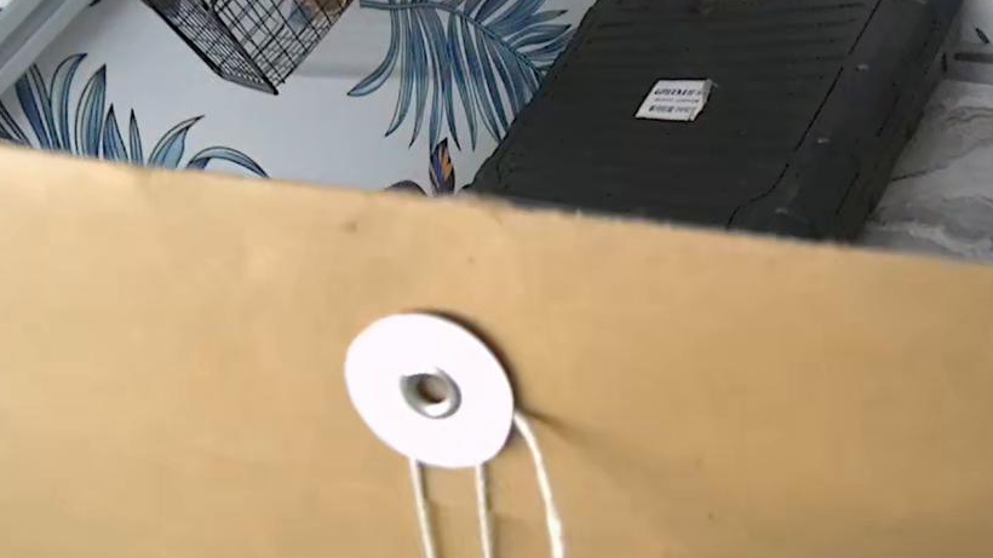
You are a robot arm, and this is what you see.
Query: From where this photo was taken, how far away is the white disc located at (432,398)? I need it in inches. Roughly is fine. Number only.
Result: 5
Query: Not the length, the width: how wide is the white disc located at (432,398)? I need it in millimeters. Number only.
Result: 24
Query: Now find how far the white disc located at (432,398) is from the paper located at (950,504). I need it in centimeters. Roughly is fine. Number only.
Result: 7
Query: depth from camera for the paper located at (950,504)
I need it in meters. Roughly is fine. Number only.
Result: 0.11
